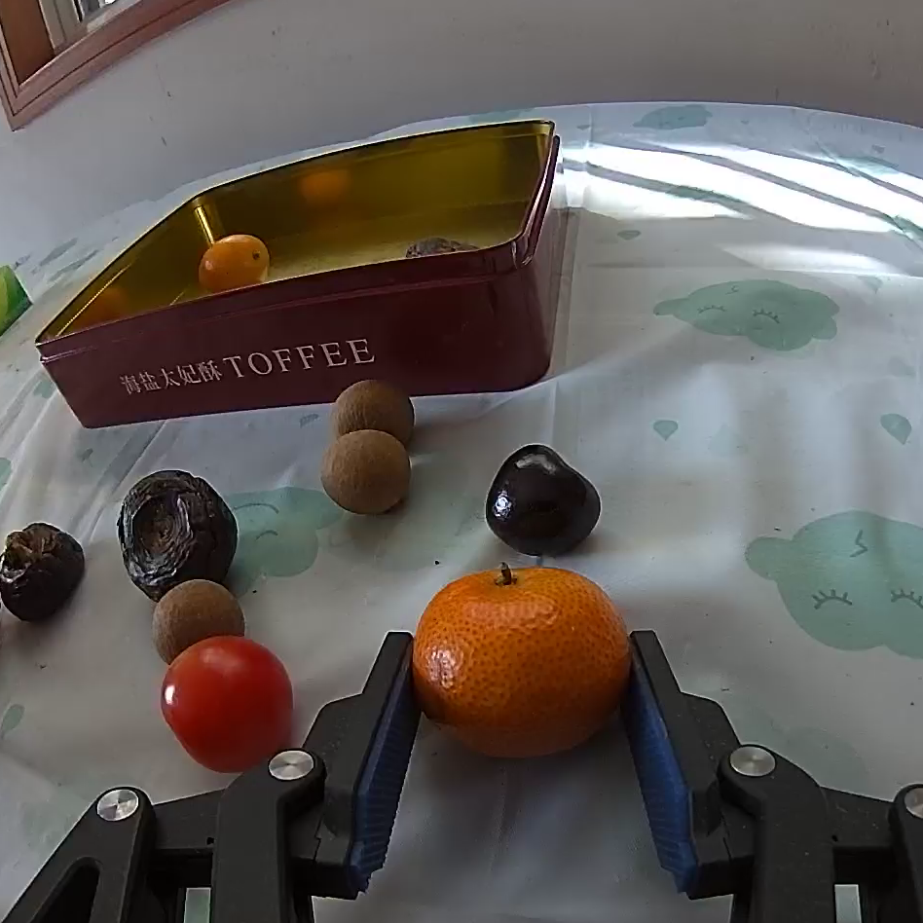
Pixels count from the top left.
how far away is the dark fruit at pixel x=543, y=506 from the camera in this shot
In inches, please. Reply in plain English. It's about 5.5 inches away.
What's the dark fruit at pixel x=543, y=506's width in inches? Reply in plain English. It measures about 1.0 inches.
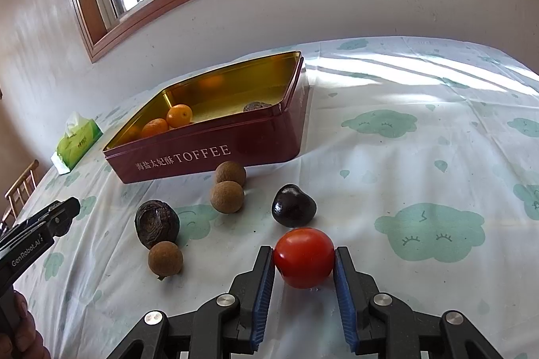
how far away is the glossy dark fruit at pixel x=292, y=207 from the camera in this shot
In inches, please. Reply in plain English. It's about 5.7 inches away.
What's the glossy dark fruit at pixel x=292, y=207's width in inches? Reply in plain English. It measures about 1.0 inches.
